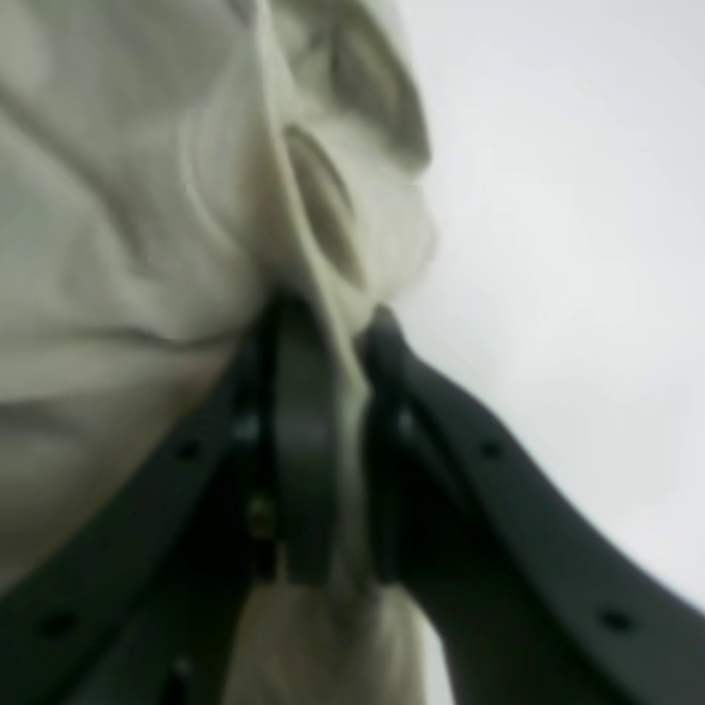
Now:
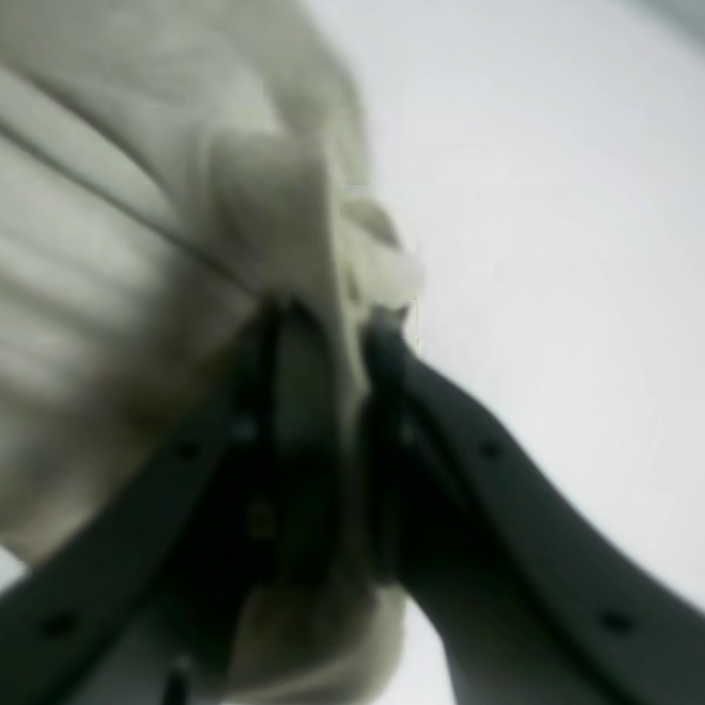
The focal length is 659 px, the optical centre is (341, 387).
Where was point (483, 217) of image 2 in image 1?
[645, 24]
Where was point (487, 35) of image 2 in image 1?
out of view
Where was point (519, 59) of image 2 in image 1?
out of view
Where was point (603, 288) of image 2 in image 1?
out of view
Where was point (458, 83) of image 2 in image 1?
out of view
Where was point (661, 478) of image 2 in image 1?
out of view
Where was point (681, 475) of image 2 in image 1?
out of view
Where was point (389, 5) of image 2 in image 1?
out of view
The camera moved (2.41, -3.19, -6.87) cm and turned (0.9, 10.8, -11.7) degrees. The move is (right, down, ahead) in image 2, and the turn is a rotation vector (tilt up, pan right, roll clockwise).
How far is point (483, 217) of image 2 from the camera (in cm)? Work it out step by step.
Match in image 1: (645, 24)
Lens distortion: small
Without the rotation = (645, 24) rotated by (-0.9, -10.8, 11.7) degrees = (563, 114)
Disparity in y = 114 − 217 = -103 px
Pixels from centre = 114 − 387 = -273 px
Depth = (focal length × move down − pixels from centre × move ahead) ÷ disparity = (659 × (-3.19) − (-273) × (-6.87)) ÷ (-103) = (-2102.21 − 1875.51) ÷ (-103) = -3977.72 ÷ (-103) = 38.6 cm
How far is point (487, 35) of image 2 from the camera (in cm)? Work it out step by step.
Match in image 1: out of view, so can't triangulate
Depth by eye ≈ 42.3 cm
